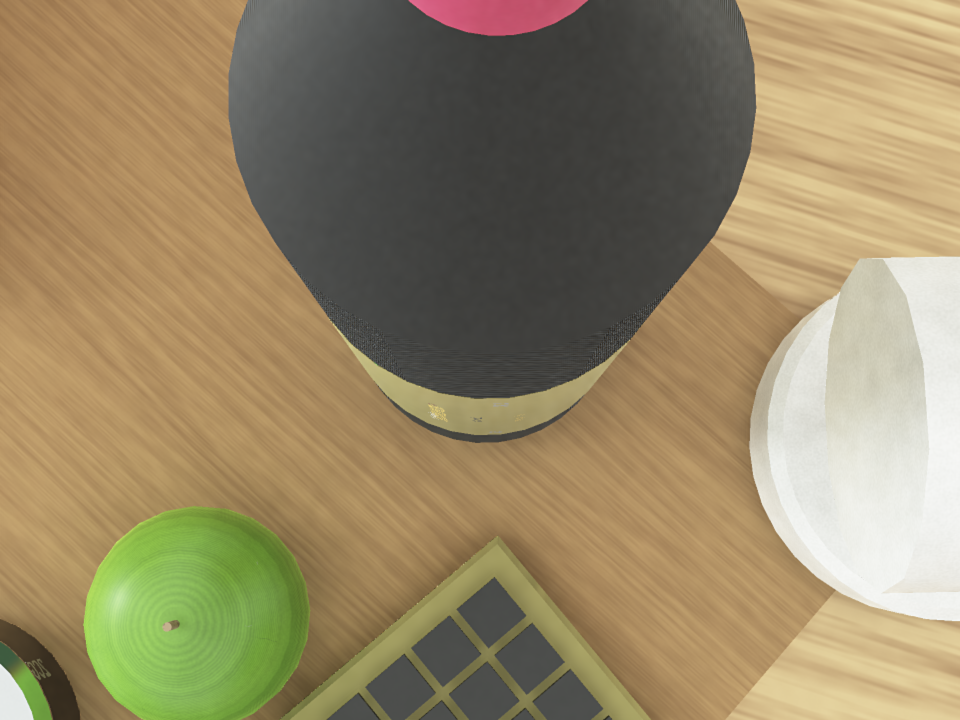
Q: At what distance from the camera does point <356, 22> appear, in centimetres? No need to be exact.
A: 17 centimeters
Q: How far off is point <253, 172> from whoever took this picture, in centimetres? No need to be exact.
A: 21 centimeters
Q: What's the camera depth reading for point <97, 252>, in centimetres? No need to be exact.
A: 45 centimeters
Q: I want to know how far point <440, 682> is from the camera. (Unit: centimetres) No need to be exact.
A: 41 centimeters
